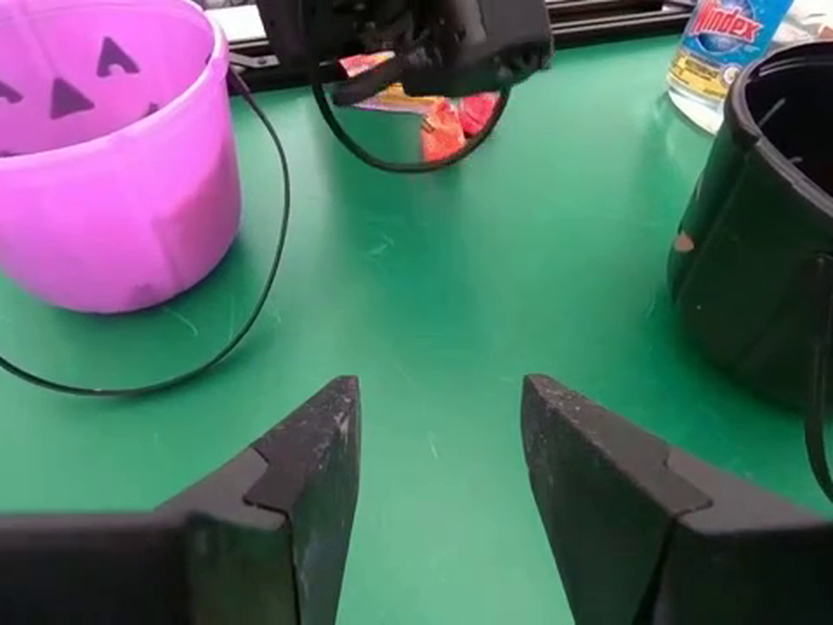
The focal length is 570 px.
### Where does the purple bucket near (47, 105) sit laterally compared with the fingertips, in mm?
234 millimeters to the left, roughly.

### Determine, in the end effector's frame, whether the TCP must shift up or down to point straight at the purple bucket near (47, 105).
Move up.

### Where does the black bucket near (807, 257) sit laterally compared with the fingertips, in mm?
164 millimeters to the right, roughly.

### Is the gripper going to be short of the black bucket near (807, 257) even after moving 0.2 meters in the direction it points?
no

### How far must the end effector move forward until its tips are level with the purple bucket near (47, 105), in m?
About 0.292 meters along the axis.

